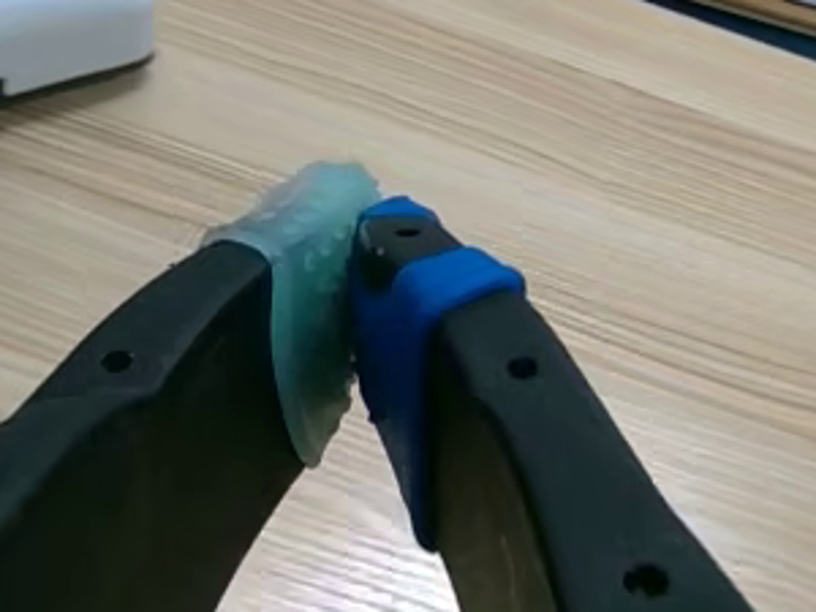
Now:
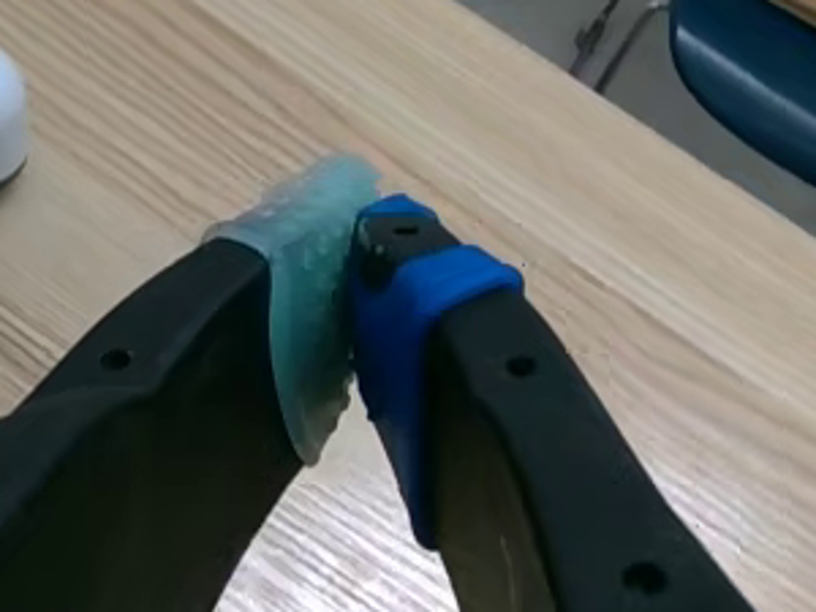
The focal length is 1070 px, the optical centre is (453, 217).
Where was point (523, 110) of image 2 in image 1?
out of view
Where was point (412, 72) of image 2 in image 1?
out of view
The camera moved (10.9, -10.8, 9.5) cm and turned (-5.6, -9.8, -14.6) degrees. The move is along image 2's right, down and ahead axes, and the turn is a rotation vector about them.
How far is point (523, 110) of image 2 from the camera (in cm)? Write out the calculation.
In image 1: out of view, so can't triangulate
Depth ≈ 40.0 cm
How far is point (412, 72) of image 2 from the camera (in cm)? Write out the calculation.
In image 1: out of view, so can't triangulate
Depth ≈ 39.6 cm
